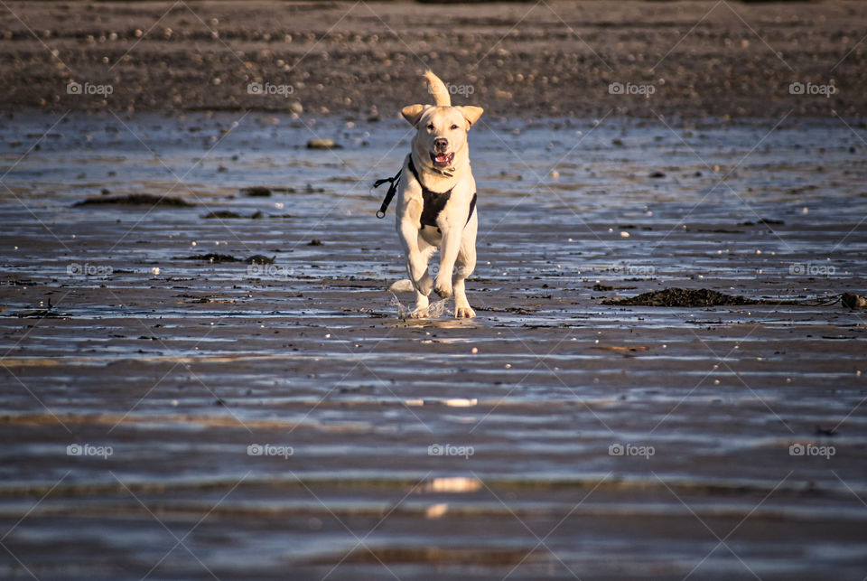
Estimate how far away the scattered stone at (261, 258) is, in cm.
1346.1
